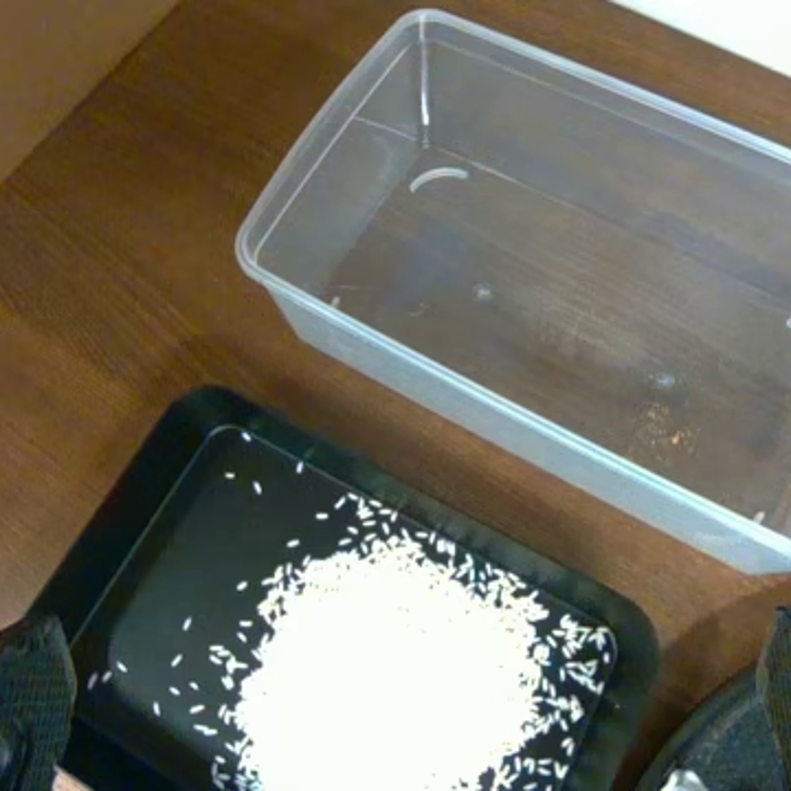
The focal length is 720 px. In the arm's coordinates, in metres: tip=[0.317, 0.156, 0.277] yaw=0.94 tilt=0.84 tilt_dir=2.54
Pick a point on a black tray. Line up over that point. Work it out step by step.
Black tray: at (187, 537)
Where the gripper would land: (435, 675)
Error right in the picture: about -0.135 m
Error up in the picture: about 0.069 m
Picture right, in the arm's axes = (cos(yaw), sin(yaw)) = (cos(0.94), sin(0.94)) = (0.590, 0.808)
Picture up, in the arm's axes = (-sin(yaw), cos(yaw)) = (-0.808, 0.590)
Move = error right * picture right + error up * picture up = -0.135 * (0.590, 0.808) + 0.069 * (-0.808, 0.590) = (-0.135, -0.068) m
Target = tip + move = (0.317, 0.156) + (-0.135, -0.068) = (0.182, 0.088) m
Length of the move = sqrt((-0.135)^2 + (-0.068)^2) = 0.151 m
Lined up before the move (within 0.02 m)? 0.151 >= 0.02, so no
